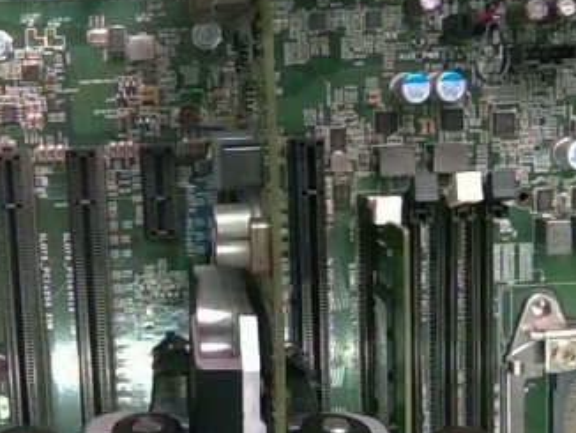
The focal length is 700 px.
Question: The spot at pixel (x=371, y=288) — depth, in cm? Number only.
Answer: 20.5

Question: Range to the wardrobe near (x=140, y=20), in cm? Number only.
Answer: wardrobe not visible

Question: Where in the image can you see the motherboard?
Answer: (x=68, y=71)

